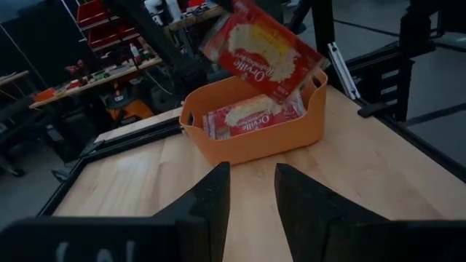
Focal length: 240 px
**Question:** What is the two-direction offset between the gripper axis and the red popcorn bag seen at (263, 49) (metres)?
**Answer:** 0.03 metres to the right and 0.05 metres up

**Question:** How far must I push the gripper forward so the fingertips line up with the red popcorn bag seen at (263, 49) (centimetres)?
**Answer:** 27 centimetres

